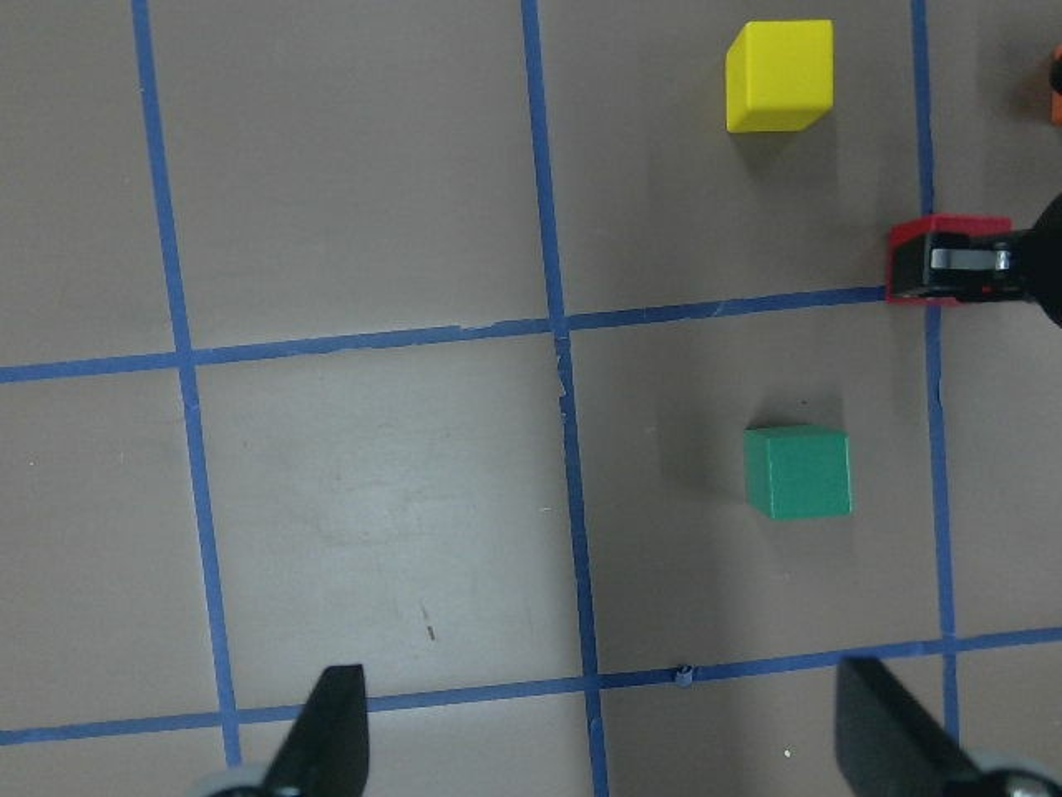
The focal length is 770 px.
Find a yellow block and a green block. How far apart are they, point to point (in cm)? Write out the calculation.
Yellow block: at (780, 62), depth ≈ 43.1 cm
Green block: at (798, 477), depth ≈ 45.0 cm
Difference in the image plane ≈ 23.5 cm
Depth difference = 45.0 − 43.1 = 1.9 cm
Total distance = √(difference in the image plane² + depth difference²) = √(23.5² + 1.9²) = 23.6 cm
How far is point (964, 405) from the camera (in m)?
0.500
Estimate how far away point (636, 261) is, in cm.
48.8
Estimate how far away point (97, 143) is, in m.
0.475
